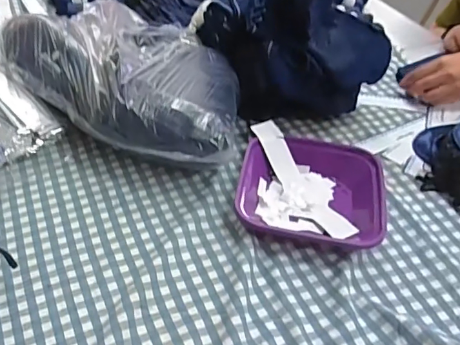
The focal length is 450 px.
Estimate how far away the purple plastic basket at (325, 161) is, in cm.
60.6
